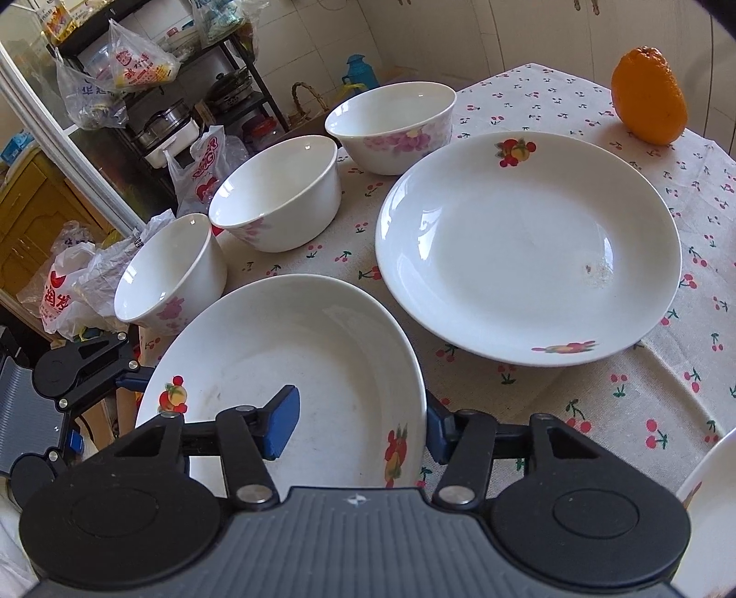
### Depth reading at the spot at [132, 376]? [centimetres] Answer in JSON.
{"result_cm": 19.7}

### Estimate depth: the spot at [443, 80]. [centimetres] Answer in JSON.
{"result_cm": 125.9}

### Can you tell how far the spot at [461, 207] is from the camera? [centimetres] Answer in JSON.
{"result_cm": 22.2}

